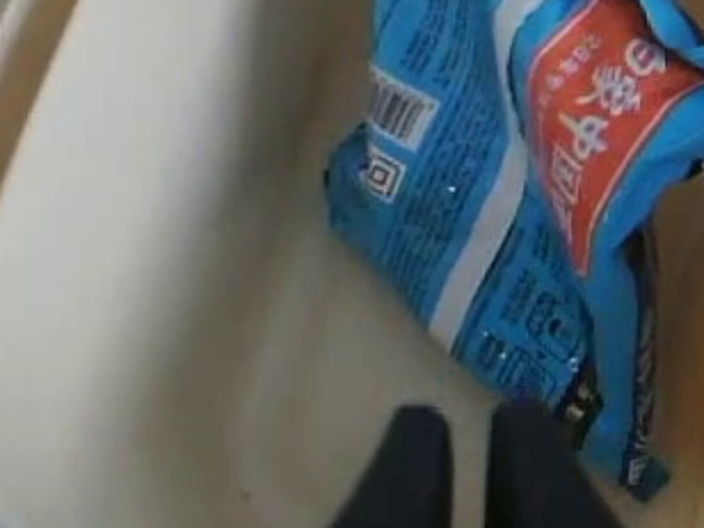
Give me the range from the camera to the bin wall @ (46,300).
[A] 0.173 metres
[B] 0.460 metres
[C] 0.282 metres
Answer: C
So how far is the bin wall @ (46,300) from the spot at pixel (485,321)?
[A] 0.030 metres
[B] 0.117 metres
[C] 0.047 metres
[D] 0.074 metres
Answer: B
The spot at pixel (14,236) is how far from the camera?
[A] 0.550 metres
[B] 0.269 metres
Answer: B
